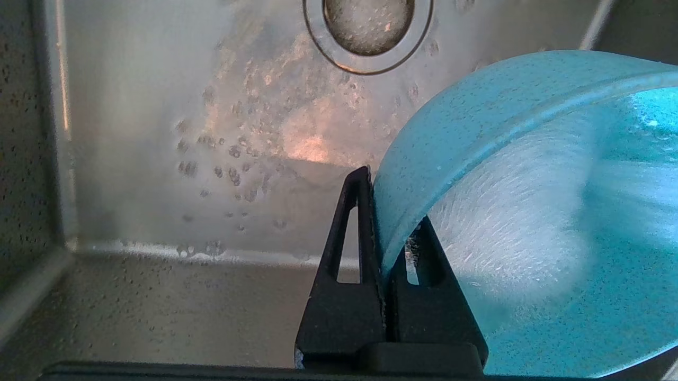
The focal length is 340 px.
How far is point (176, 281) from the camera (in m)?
0.318
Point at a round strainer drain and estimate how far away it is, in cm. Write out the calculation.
Position in the image: (368, 33)
Endpoints: (312, 37), (422, 37)
Size in the image = 422 - 312 = 110 px
Real size ≈ 10.3 cm
Depth = focal length * real size / size in the image = 340 * 10.3 / 110 = 31.8 cm
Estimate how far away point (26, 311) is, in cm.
25.1
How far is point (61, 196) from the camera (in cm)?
29.2
